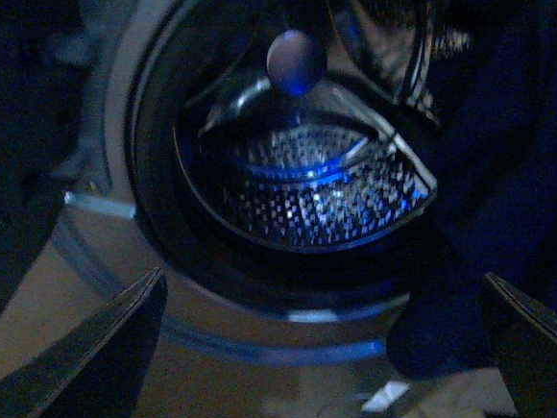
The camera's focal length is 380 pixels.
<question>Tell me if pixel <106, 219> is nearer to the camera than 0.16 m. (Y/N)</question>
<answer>N</answer>
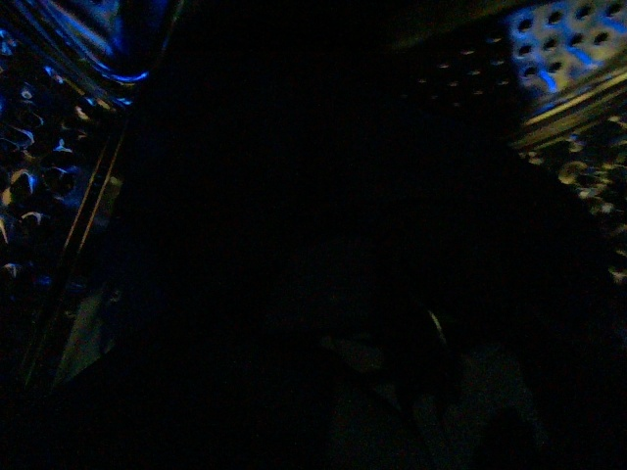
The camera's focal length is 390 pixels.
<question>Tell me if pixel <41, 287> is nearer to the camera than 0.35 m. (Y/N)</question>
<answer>Y</answer>
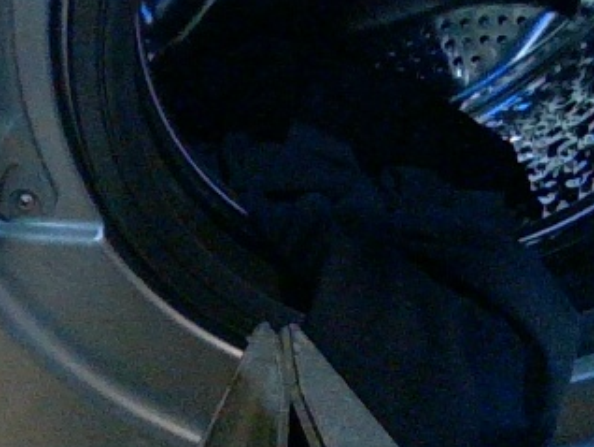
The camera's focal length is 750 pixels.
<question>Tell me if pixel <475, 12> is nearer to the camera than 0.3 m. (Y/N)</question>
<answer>N</answer>
